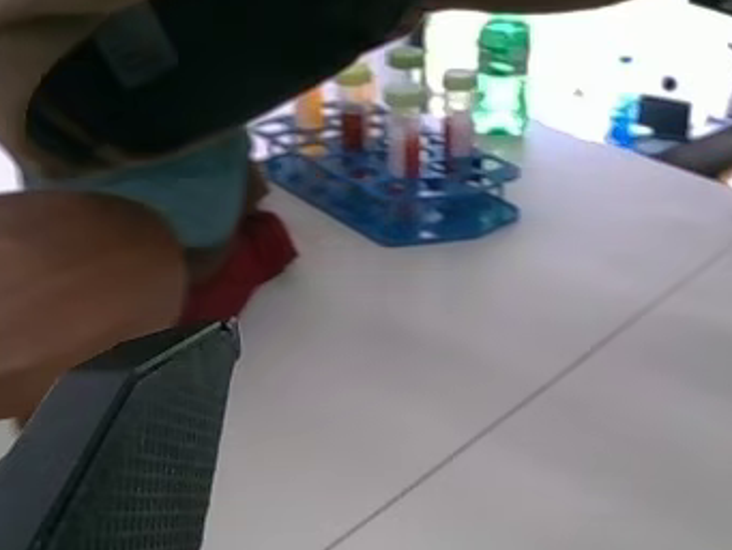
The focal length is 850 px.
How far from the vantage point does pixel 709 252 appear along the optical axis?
0.690 meters

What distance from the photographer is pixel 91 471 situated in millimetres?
69

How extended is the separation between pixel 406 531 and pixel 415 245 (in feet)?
1.054

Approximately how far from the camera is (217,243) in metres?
0.618

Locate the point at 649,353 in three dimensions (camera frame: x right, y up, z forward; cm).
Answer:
(19.6, -5.5, 57.0)

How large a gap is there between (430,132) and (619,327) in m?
0.260

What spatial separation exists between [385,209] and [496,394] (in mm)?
232

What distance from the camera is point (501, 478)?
477mm

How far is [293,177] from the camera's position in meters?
0.805

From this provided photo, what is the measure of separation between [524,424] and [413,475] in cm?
8.1

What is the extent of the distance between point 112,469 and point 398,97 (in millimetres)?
663

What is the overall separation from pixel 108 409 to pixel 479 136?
0.855 m

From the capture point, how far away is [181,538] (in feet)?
0.280

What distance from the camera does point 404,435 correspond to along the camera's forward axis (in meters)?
0.513

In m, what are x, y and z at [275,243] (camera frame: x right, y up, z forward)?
(-0.071, 0.025, 0.692)

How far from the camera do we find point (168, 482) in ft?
0.271

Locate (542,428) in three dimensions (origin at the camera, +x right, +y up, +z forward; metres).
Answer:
(0.108, -0.094, 0.511)

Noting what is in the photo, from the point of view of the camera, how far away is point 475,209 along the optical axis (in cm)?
73.8
